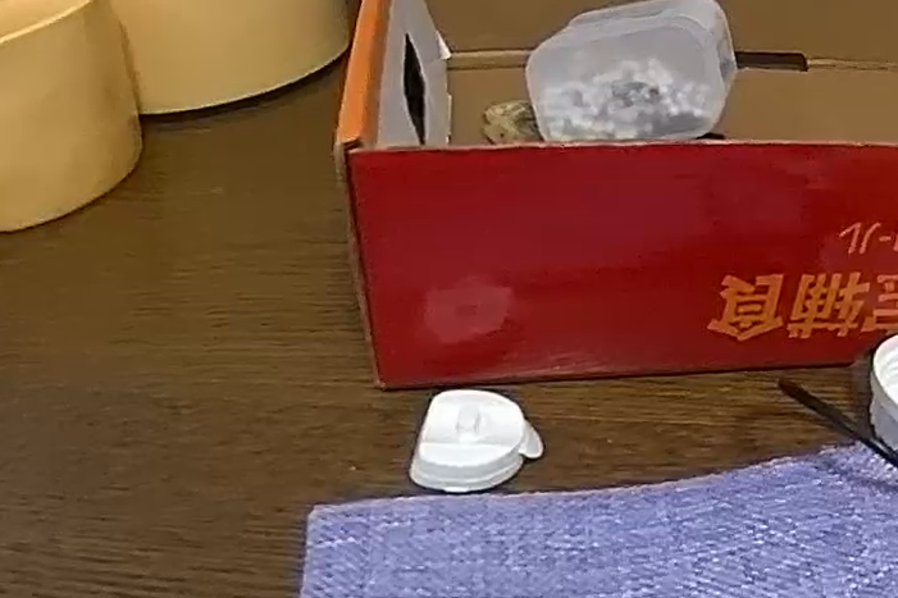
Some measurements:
Toward the red cardboard box at <800, 275>: must the white cap at <473, 441> shift left or right in the frame?
(a) left
(b) right
Answer:
(b)
Does the white cap at <473, 441> measure more than 0.02m in width?
(a) No
(b) Yes
Answer:
(b)
Vertically in the frame, which direction is the red cardboard box at <800, 275> from the white cap at <473, 441>: down or up?
(a) up
(b) down
Answer:
(a)
